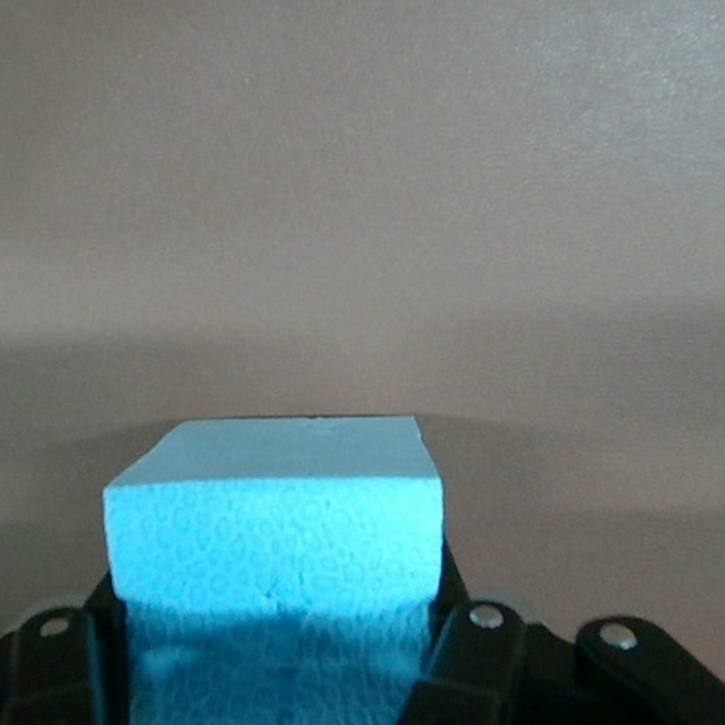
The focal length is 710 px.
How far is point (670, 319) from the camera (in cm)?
18.6
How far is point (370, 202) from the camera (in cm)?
18.7
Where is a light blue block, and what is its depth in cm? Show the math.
Position in the image: (279, 542)
Edge pixels: (112, 571), (440, 571)
Apparent span = 440 - 112 = 328 px
True span: about 5.7 cm
Distance from the camera = focal length * true span / apparent span = 710 * 5.7 / 328 = 12.3 cm
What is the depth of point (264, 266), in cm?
19.1
